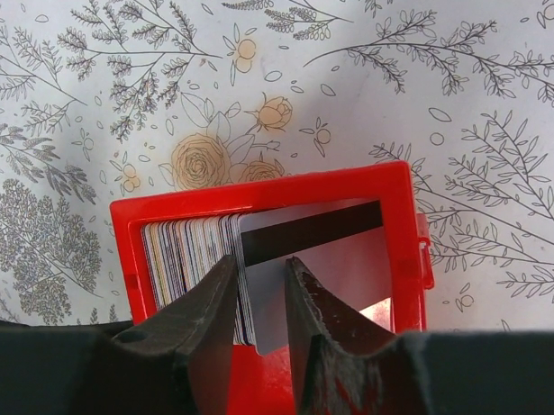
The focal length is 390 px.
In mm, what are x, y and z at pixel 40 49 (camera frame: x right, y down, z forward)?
(-160, -106, 256)

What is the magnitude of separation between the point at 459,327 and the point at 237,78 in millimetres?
176

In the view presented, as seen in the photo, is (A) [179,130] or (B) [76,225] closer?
(A) [179,130]

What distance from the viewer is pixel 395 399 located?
1.39 inches

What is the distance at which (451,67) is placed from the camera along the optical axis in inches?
7.22

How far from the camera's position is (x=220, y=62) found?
218 millimetres

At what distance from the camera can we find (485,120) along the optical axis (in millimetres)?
182

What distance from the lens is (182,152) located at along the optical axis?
234 mm

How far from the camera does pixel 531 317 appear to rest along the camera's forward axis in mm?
189

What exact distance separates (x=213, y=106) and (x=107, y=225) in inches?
4.41

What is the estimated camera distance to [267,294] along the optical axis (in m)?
0.14

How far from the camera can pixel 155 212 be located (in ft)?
0.51

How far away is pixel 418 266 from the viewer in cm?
13.1

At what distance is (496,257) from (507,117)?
0.216 feet

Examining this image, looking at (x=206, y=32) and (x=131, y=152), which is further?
(x=131, y=152)

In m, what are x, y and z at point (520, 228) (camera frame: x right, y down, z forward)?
(0.113, 0.010, 0.185)

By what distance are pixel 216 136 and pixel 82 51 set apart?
10.9 centimetres

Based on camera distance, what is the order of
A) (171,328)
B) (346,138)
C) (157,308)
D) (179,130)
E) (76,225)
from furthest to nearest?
1. (76,225)
2. (179,130)
3. (346,138)
4. (157,308)
5. (171,328)

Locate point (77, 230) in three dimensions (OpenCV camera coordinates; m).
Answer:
(-0.141, 0.017, 0.270)

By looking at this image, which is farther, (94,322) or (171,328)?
(94,322)

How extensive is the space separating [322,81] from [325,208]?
8.4 centimetres

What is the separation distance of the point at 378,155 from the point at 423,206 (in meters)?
0.03

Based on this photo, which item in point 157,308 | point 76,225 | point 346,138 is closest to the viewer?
point 157,308
